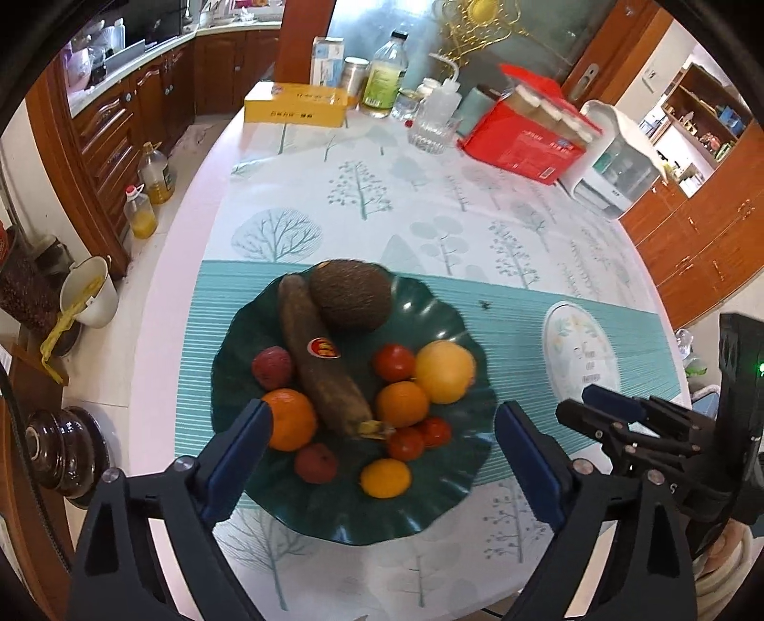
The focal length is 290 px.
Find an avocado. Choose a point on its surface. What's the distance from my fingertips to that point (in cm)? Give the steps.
Where the fingertips would meet: pixel (379, 400), depth ≈ 13.1 cm
Avocado: pixel (351, 294), depth ≈ 22.4 cm
Forward = object depth − fingertip depth = 22.4 − 13.1 = 9.3 cm
Right of the fingertips ≈ -2.2 cm
Down from the fingertips ≈ -5.7 cm
Straight-line distance = √(forward² + right² + down²) = √(9.3² + (-2.2)² + (-5.7)²) = 11.1 cm
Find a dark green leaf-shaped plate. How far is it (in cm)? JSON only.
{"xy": [443, 306], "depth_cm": 28.2}
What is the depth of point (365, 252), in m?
0.318
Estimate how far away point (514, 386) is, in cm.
29.6
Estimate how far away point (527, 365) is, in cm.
31.5
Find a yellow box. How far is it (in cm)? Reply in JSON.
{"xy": [298, 102], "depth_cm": 37.9}
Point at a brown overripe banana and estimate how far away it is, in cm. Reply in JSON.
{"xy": [320, 363], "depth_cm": 20.8}
